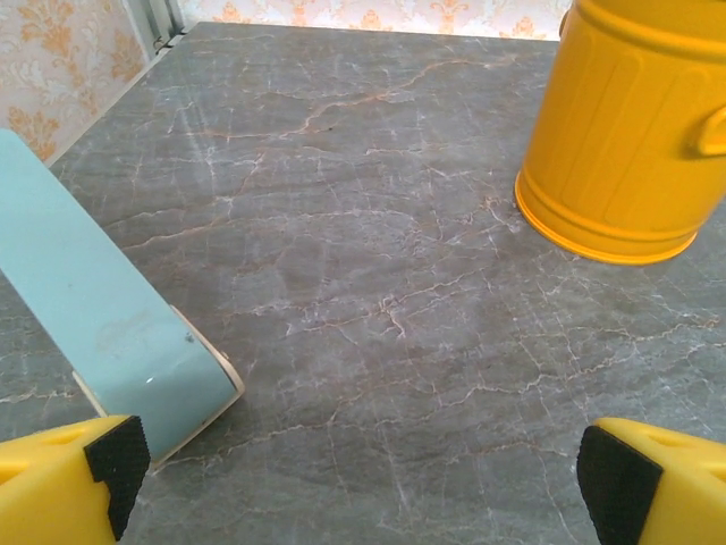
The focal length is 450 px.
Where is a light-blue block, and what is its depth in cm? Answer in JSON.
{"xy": [140, 358], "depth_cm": 13.4}
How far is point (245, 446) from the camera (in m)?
0.162
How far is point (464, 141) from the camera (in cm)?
28.0
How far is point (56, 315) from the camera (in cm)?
13.7
